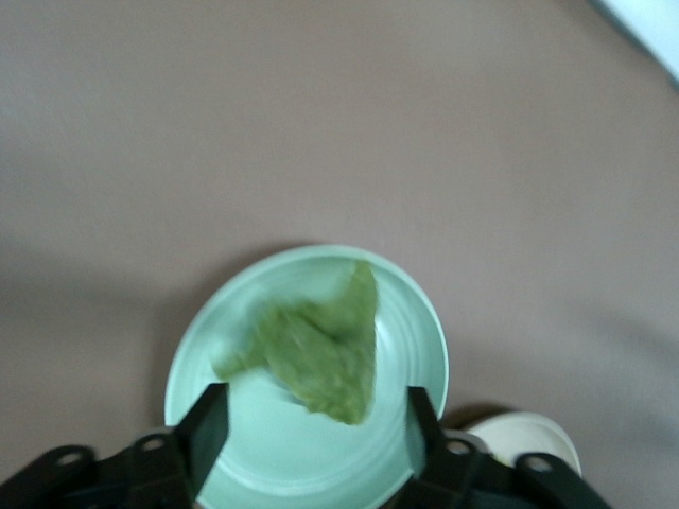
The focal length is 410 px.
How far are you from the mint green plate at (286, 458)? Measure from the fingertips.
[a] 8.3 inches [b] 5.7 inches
b
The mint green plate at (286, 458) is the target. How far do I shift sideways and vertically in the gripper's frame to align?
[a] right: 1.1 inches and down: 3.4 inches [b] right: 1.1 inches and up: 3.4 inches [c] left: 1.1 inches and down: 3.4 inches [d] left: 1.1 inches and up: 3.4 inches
c
